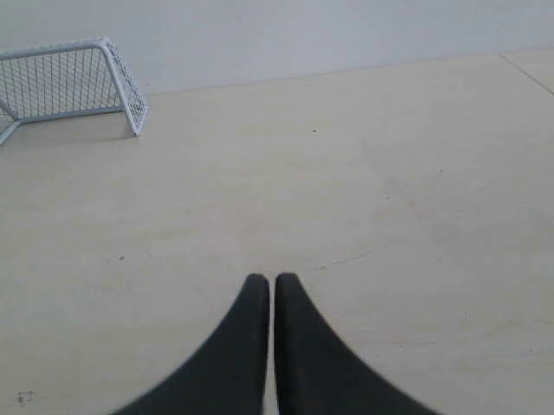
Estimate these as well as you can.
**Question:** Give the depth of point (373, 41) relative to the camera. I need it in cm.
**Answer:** The depth is 64.7 centimeters.

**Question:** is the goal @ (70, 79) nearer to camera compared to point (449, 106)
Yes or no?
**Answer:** no

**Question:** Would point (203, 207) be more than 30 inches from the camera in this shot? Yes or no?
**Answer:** no

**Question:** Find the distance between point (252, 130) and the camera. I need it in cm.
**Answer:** About 55.3 centimeters.

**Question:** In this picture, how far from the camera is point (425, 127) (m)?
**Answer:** 0.511 meters from the camera.

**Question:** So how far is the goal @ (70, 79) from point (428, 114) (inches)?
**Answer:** I'd say 20.2 inches.

